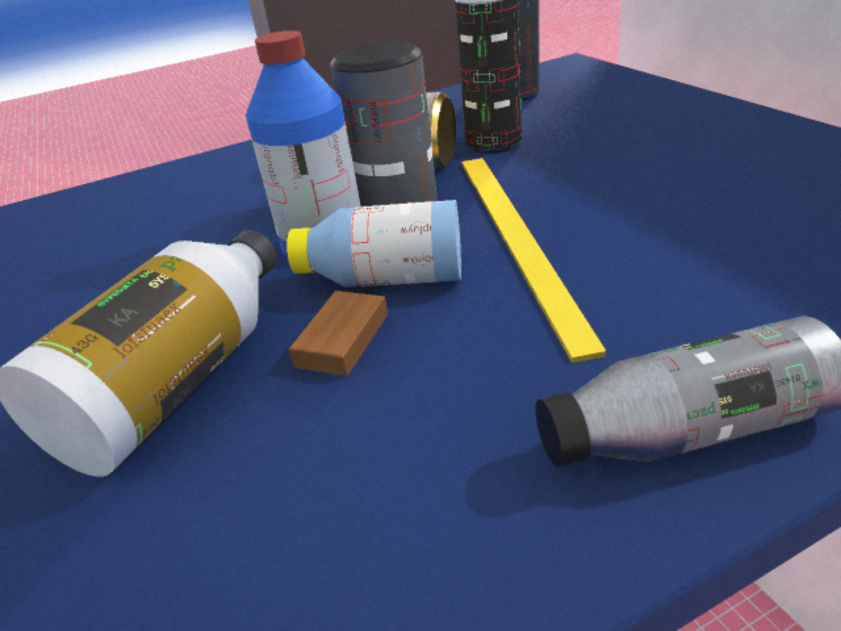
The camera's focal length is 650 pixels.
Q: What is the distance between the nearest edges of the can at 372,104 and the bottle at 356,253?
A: approx. 5.1 cm
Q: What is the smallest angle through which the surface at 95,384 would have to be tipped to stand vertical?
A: approx. 39 deg
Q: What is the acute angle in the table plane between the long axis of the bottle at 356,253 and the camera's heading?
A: approx. 82 deg
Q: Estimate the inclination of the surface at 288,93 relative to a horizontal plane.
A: approx. 56 deg
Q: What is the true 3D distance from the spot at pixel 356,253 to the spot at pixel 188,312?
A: approx. 11.3 cm
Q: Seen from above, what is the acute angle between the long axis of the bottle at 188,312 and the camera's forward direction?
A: approx. 28 deg
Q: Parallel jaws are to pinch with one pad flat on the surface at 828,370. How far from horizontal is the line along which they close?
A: approx. 38 deg
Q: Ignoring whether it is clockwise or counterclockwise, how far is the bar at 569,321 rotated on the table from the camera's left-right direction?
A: approx. 81 deg
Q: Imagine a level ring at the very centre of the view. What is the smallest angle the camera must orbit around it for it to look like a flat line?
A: approx. 35 deg
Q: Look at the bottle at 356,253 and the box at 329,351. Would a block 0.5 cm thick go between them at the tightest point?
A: yes
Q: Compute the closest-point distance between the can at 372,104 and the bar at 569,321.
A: approx. 3.4 cm
